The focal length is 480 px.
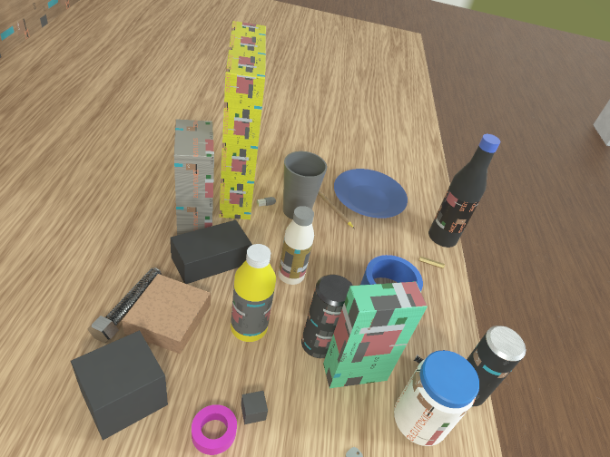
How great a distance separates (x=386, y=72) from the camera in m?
1.431

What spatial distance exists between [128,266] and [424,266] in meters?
0.505

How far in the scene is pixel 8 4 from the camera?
113.1 centimetres

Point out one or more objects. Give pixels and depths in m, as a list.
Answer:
- block (254,407): 0.602 m
- can (324,314): 0.621 m
- box (121,384): 0.550 m

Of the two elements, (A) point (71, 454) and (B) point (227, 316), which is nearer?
(A) point (71, 454)

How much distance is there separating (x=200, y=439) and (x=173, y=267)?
289mm

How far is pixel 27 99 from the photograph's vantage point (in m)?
1.041

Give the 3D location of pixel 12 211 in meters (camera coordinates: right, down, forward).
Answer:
(-0.477, -0.028, 0.810)

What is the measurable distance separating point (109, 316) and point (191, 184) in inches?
8.82

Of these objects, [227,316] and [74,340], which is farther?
[227,316]

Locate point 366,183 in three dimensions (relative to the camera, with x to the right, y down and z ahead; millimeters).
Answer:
(131, -96, 1008)

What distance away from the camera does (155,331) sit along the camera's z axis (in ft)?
2.141

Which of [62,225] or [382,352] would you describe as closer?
[382,352]

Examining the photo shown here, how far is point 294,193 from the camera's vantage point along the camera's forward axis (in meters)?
0.850

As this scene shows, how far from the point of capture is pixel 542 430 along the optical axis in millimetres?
1499

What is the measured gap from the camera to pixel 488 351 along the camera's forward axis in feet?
1.961

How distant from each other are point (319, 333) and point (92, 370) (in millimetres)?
278

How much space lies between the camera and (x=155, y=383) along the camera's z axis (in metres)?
0.564
